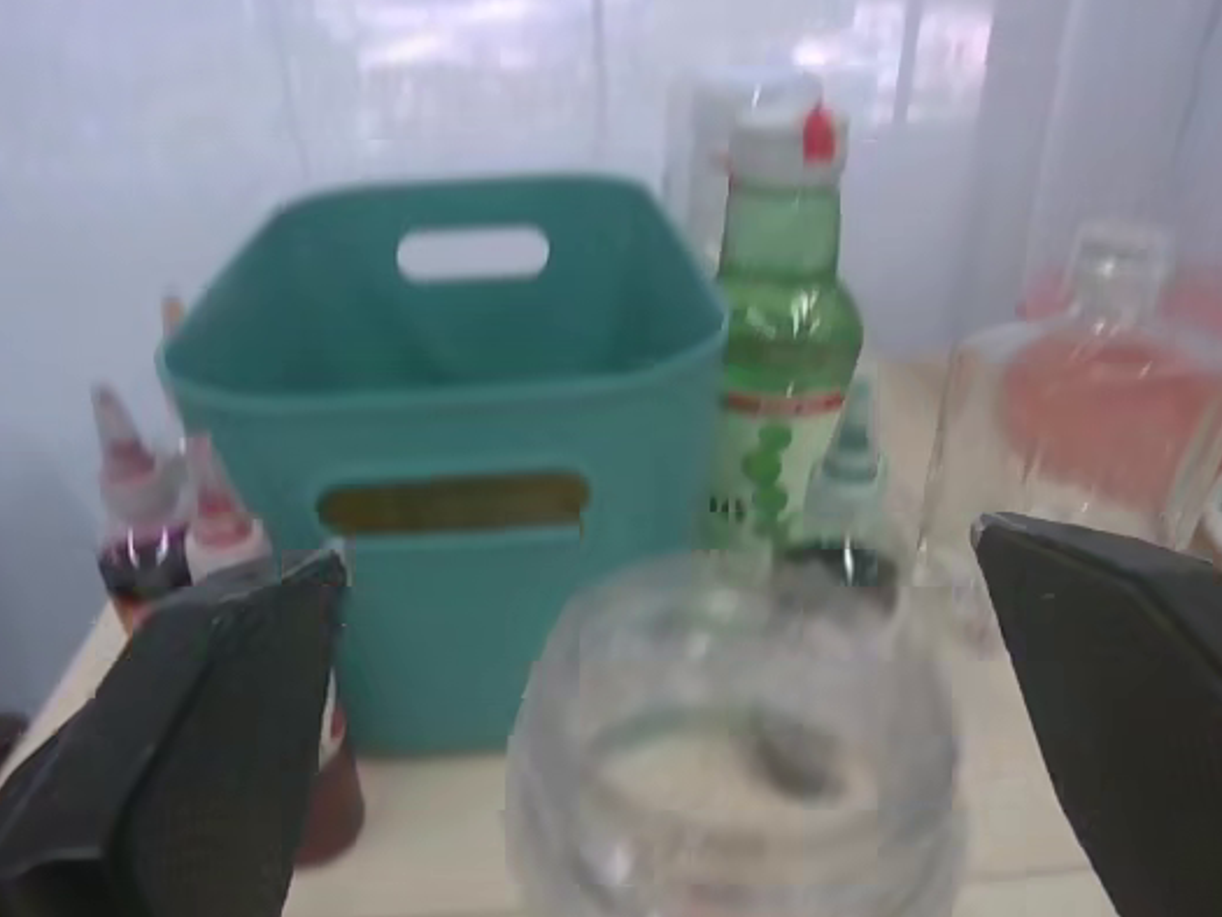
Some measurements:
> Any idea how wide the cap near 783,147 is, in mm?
26 millimeters
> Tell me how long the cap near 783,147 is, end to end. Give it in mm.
41 millimeters
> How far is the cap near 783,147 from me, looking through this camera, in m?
0.310 meters
